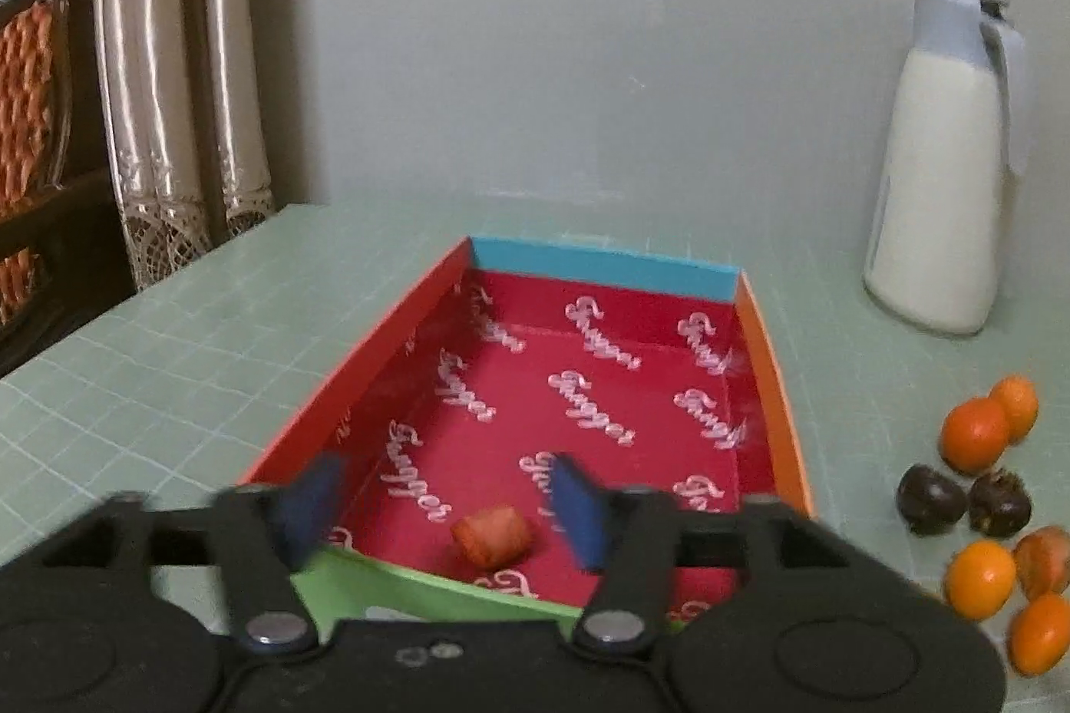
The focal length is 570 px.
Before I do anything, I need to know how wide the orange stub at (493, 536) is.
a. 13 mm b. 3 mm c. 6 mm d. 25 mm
d
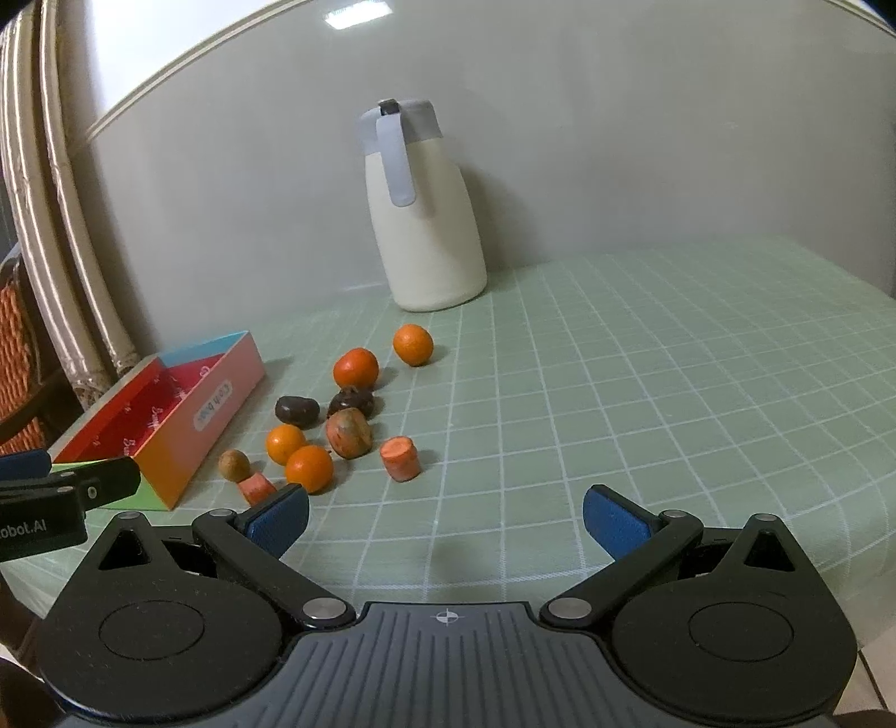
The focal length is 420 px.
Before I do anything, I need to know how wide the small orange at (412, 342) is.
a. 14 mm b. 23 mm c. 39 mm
c
